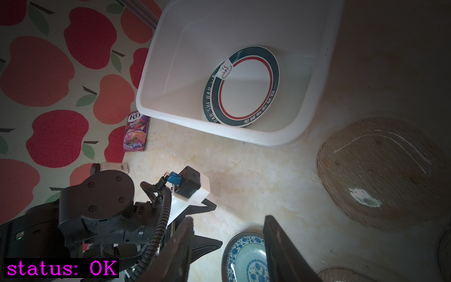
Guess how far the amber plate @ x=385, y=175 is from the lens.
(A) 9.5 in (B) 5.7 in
(A)

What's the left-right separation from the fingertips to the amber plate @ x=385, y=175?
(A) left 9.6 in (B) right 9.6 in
(B)

